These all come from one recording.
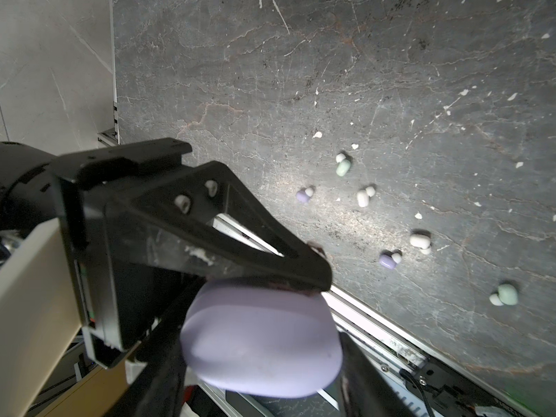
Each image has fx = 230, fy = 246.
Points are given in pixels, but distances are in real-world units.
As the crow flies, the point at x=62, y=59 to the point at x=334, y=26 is 57.0 centimetres.
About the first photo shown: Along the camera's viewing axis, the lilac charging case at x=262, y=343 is 8.0 centimetres out.
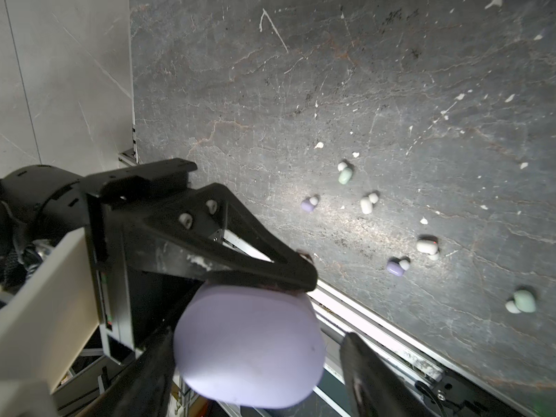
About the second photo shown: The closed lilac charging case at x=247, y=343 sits 8.4 centimetres from the camera.
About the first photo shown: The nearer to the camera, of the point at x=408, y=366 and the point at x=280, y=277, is the point at x=280, y=277.
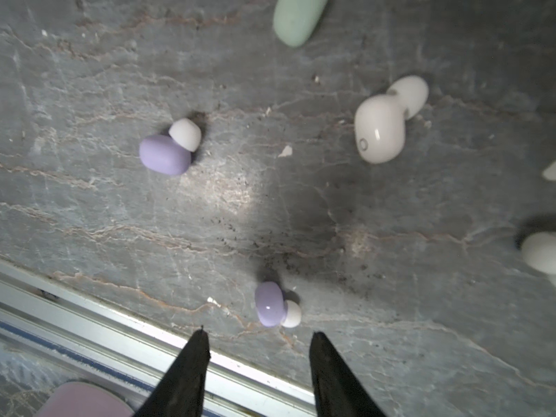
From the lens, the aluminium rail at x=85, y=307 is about 15.0 centimetres away.
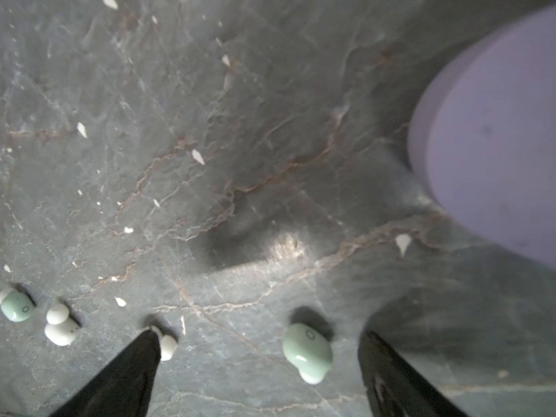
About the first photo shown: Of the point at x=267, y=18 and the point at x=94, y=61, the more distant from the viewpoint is the point at x=94, y=61.
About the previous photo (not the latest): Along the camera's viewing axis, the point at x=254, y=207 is 11.1 centimetres out.
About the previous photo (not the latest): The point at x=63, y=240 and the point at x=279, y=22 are 16.0 centimetres apart.
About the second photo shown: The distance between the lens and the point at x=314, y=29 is 30.6 centimetres.
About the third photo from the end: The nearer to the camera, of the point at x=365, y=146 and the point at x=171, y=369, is the point at x=171, y=369.
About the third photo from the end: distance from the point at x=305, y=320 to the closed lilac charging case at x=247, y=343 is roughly 2.3 centimetres
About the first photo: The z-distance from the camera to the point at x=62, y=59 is 46.7 centimetres.
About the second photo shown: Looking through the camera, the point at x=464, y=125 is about 26.1 centimetres away.
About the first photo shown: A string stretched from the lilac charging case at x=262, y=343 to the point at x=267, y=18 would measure 37.2 centimetres.
